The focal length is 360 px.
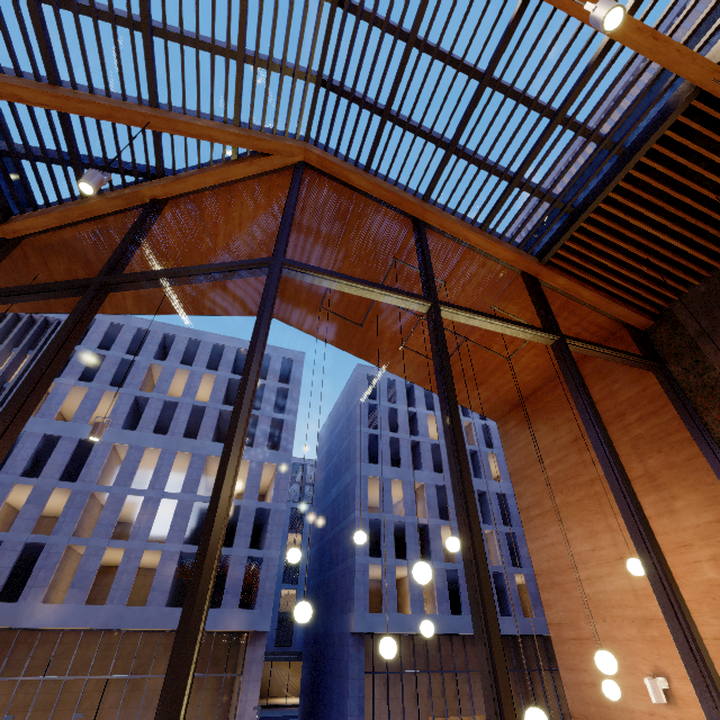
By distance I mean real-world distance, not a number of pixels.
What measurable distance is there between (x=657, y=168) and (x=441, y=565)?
92.6 feet

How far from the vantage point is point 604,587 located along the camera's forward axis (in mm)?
5805

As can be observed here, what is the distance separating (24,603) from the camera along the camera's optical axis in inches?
730

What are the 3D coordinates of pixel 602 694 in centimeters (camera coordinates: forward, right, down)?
(551, 371, 512)

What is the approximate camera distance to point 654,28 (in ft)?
12.6

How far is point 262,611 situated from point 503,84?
26257 millimetres

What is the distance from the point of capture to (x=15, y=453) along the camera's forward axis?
871 inches

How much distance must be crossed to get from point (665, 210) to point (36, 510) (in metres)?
30.0

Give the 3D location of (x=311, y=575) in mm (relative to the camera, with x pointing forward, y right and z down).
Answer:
(35812, -4868, 21432)

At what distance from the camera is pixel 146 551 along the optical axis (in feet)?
72.6

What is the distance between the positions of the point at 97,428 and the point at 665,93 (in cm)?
856

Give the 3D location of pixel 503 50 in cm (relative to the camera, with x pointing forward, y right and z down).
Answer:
(429, 171, -369)

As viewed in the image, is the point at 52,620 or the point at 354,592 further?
the point at 354,592

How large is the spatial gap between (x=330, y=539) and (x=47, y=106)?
1317 inches

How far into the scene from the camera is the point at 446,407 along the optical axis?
146 inches

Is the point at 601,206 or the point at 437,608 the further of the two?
the point at 437,608

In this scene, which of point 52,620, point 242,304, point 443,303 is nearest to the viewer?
point 443,303

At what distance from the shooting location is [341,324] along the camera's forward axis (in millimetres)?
8344

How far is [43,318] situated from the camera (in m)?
28.8

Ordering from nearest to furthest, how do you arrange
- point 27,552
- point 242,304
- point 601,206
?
point 601,206 < point 242,304 < point 27,552

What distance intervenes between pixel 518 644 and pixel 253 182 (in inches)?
1651

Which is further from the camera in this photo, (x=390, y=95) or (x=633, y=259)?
(x=633, y=259)

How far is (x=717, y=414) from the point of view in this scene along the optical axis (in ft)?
15.9
